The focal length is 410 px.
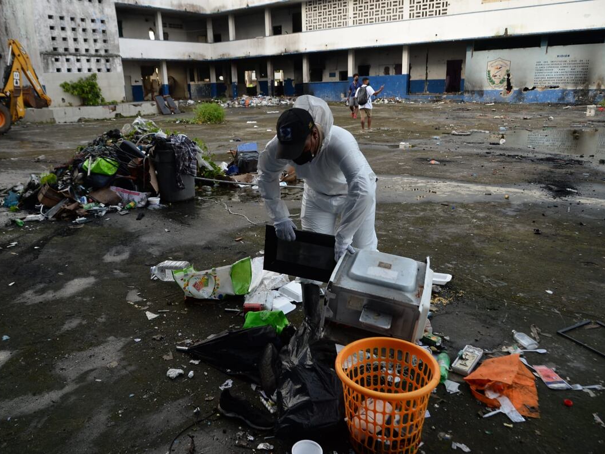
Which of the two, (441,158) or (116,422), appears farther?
(441,158)

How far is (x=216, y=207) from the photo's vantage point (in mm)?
6134

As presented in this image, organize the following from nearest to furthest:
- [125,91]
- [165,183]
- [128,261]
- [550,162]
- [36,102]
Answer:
[128,261], [165,183], [550,162], [36,102], [125,91]

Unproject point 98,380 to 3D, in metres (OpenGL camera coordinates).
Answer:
(-1.30, -0.98, -2.57)

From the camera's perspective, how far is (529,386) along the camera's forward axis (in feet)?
7.95

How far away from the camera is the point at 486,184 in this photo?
7026mm

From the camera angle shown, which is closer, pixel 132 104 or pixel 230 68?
pixel 132 104

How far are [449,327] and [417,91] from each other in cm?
2854

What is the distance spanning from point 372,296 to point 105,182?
17.4 feet

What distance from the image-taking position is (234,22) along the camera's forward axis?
1301 inches

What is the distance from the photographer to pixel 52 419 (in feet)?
7.44

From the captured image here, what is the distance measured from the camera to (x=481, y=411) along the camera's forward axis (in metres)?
2.32

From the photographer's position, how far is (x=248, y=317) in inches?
116

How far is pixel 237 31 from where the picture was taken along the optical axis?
33.5 m

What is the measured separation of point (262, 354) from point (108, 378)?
1001 millimetres

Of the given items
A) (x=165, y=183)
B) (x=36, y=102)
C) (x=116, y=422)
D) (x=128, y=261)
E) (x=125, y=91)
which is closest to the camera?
(x=116, y=422)

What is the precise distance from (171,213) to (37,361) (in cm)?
333

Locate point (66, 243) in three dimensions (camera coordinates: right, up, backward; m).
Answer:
(-2.82, -0.19, -4.82)

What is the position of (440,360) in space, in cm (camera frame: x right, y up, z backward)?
(88, -86, -268)

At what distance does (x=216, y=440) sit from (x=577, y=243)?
4.28 meters

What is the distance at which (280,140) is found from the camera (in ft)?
7.71

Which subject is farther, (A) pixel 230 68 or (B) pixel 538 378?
(A) pixel 230 68

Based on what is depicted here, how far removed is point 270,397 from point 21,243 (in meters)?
4.05
